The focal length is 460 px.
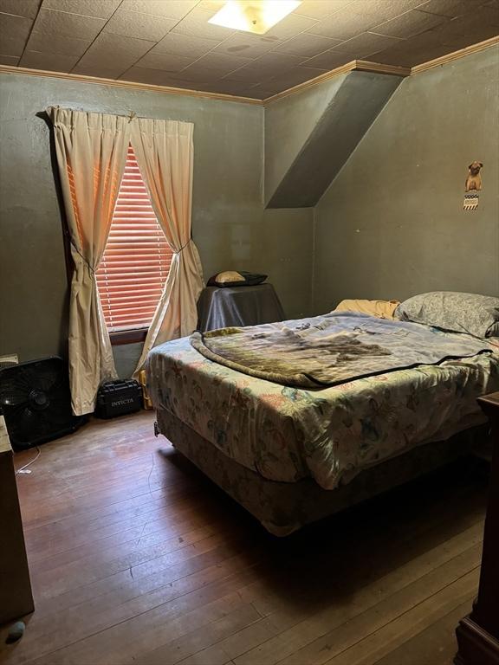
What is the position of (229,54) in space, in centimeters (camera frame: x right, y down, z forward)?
(-13, -180, 296)

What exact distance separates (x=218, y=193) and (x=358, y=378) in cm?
259

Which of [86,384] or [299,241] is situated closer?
[86,384]

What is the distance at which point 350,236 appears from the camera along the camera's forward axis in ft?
13.8

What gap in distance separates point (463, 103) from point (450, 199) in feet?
2.11

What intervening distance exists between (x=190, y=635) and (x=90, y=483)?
4.20ft

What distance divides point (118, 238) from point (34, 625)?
2760 mm

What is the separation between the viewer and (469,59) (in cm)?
308

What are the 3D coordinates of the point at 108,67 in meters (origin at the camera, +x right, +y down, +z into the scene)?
(-0.96, -1.82, 3.13)

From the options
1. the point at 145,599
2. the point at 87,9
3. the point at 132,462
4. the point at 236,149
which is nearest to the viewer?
the point at 145,599

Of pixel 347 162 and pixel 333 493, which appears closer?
pixel 333 493

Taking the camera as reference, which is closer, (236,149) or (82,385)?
(82,385)

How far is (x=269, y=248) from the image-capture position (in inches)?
175

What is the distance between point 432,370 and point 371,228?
2.05 meters

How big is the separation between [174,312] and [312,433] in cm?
239

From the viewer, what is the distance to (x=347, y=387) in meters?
2.01

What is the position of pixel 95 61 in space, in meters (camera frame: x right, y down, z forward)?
(-1.01, -1.79, 3.01)

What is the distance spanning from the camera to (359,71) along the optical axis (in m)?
3.29

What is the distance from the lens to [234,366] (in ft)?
7.56

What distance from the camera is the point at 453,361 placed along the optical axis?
7.93ft

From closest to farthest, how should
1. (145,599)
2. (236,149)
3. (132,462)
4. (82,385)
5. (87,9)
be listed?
(145,599)
(87,9)
(132,462)
(82,385)
(236,149)

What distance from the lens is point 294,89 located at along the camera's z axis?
3.76m

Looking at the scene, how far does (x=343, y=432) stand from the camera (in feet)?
6.29
